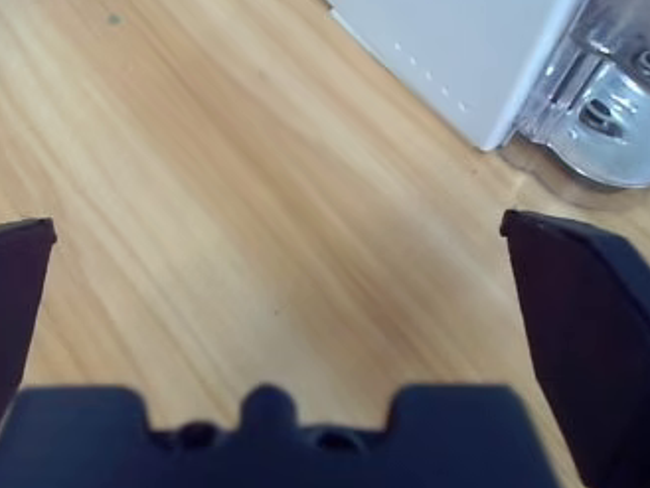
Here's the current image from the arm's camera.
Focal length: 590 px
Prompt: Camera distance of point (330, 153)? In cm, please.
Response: About 31.0 centimeters

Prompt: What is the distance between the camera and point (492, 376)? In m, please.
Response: About 0.267 meters

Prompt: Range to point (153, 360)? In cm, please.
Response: About 26.8 centimeters

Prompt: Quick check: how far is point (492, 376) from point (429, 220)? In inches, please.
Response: About 3.1 inches

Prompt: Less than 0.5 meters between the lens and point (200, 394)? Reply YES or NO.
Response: YES

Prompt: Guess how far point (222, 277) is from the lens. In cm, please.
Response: About 28.3 centimeters

